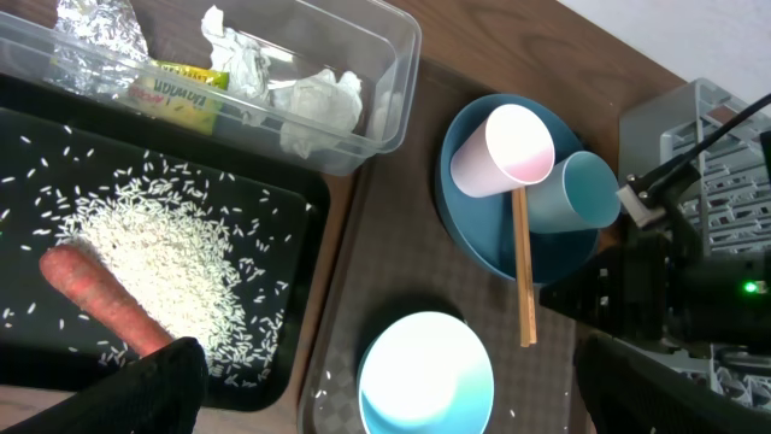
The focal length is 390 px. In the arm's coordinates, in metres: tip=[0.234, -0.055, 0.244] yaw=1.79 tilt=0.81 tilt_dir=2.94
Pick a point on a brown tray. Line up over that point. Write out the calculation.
Brown tray: at (405, 273)
Where the gripper would land: (265, 331)
Error right in the picture ≈ 0.125 m
Error up in the picture ≈ 0.055 m
Picture right, in the arm's axes = (cos(yaw), sin(yaw)) = (cos(1.79), sin(1.79)) = (-0.217, 0.976)
Picture up, in the arm's axes = (-sin(yaw), cos(yaw)) = (-0.976, -0.217)
Move = error right × picture right + error up × picture up = 0.125 × (-0.217, 0.976) + 0.055 × (-0.976, -0.217) = (-0.081, 0.110) m
Goal = tip + move = (0.234, -0.055) + (-0.081, 0.110) = (0.153, 0.055) m
Length of the move = √((-0.081)² + 0.110²) = 0.137 m
Lined up before the move (within 0.02 m)? 0.137 ≥ 0.02, so no
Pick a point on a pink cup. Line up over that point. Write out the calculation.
Pink cup: at (504, 157)
Where the gripper would land: (265, 331)
Error right in the picture ≈ 0.186 m
Error up in the picture ≈ 0.155 m
Picture right, in the arm's axes = (cos(yaw), sin(yaw)) = (cos(1.79), sin(1.79)) = (-0.217, 0.976)
Picture up, in the arm's axes = (-sin(yaw), cos(yaw)) = (-0.976, -0.217)
Move = error right × picture right + error up × picture up = 0.186 × (-0.217, 0.976) + 0.155 × (-0.976, -0.217) = (-0.192, 0.148) m
Goal = tip + move = (0.234, -0.055) + (-0.192, 0.148) = (0.042, 0.093) m
Length of the move = √((-0.192)² + 0.148²) = 0.242 m
Lined up before the move (within 0.02 m)? 0.242 ≥ 0.02, so no
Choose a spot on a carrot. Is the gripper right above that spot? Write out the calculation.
Carrot: at (76, 275)
Where the gripper would land: (265, 331)
Error right in the picture ≈ -0.129 m
Error up in the picture ≈ 0.037 m
Picture right, in the arm's axes = (cos(yaw), sin(yaw)) = (cos(1.79), sin(1.79)) = (-0.217, 0.976)
Picture up, in the arm's axes = (-sin(yaw), cos(yaw)) = (-0.976, -0.217)
Move = error right × picture right + error up × picture up = -0.129 × (-0.217, 0.976) + 0.037 × (-0.976, -0.217) = (-0.008, -0.134) m
Goal = tip + move = (0.234, -0.055) + (-0.008, -0.134) = (0.226, -0.189) m
Length of the move = √((-0.008)² + (-0.134)²) = 0.134 m
Lined up (within 0.02 m)? 0.134 ≥ 0.02, so no
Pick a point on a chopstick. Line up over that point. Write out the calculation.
Chopstick: at (528, 338)
Where the gripper would land: (265, 331)
Error right in the picture ≈ 0.204 m
Error up in the picture ≈ -0.003 m
Picture right, in the arm's axes = (cos(yaw), sin(yaw)) = (cos(1.79), sin(1.79)) = (-0.217, 0.976)
Picture up, in the arm's axes = (-sin(yaw), cos(yaw)) = (-0.976, -0.217)
Move = error right × picture right + error up × picture up = 0.204 × (-0.217, 0.976) + (-0.003) × (-0.976, -0.217) = (-0.041, 0.200) m
Goal = tip + move = (0.234, -0.055) + (-0.041, 0.200) = (0.193, 0.145) m
Length of the move = √((-0.041)² + 0.200²) = 0.204 m
Lined up before the move (within 0.02 m)? 0.204 ≥ 0.02, so no
